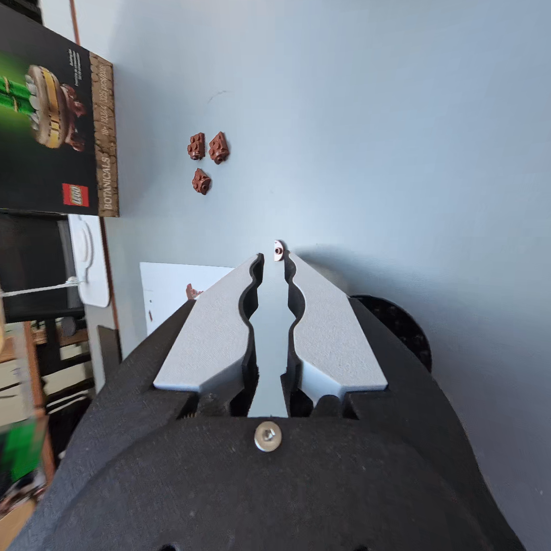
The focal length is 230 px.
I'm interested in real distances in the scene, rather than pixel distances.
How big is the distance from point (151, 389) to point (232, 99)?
0.667 feet

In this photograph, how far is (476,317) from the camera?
0.11 metres

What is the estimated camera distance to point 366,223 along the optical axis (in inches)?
5.11

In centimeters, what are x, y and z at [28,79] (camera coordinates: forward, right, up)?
(23.8, -25.5, 20.2)

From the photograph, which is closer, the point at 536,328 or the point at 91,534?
the point at 91,534

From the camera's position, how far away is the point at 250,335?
79 millimetres

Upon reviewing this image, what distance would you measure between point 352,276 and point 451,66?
10.3 centimetres

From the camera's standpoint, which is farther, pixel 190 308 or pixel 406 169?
pixel 406 169

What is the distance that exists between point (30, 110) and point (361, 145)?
34.3 centimetres

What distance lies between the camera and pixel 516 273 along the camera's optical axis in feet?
0.32

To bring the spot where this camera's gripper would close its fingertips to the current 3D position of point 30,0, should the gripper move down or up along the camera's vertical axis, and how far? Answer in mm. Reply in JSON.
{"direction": "up", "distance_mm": 2016}

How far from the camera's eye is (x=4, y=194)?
0.789ft

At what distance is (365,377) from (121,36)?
425mm

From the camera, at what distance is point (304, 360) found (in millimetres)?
70

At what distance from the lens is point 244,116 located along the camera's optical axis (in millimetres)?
174

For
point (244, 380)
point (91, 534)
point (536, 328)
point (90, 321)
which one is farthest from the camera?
point (90, 321)

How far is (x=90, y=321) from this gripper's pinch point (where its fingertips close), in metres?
0.51

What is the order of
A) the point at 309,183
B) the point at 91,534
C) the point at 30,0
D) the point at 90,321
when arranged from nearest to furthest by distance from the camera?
the point at 91,534
the point at 309,183
the point at 90,321
the point at 30,0

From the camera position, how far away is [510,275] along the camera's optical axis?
3.83 inches

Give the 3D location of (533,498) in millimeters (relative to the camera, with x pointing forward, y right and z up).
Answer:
(101, 112, -97)

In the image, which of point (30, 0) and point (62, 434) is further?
point (30, 0)

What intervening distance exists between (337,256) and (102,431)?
0.13 m

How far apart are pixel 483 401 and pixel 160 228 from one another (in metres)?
0.30

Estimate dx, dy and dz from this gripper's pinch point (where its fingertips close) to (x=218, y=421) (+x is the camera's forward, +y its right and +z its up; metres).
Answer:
(-0.100, -0.012, -0.048)

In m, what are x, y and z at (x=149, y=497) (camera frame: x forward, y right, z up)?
(0.042, -0.023, -0.041)

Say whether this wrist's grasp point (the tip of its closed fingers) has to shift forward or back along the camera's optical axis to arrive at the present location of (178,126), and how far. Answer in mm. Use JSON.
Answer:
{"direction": "forward", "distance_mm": 71}

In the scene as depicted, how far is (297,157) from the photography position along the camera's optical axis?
15.1 centimetres
